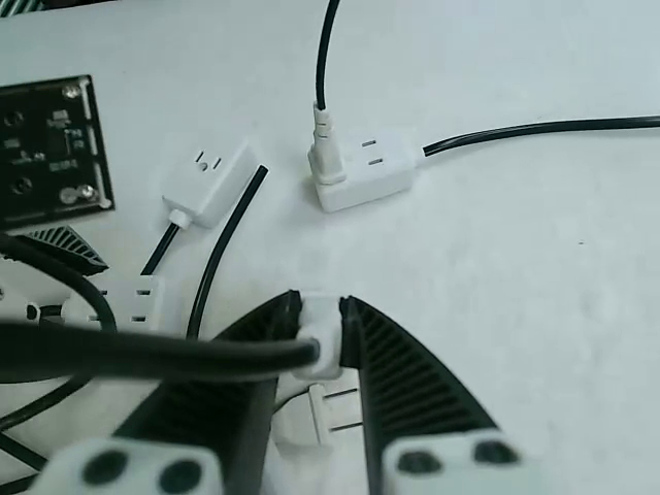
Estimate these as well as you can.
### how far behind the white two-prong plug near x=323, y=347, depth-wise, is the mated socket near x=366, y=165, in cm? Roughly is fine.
11 cm

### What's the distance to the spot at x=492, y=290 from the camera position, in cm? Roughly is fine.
21 cm

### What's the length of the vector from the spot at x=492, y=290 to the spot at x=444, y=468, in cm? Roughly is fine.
15 cm

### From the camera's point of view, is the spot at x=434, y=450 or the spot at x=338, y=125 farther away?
the spot at x=338, y=125

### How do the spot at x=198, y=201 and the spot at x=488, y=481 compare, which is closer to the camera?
the spot at x=488, y=481

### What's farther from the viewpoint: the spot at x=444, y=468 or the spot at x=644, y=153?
the spot at x=644, y=153

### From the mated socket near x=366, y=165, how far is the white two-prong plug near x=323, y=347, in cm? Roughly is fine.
13 cm

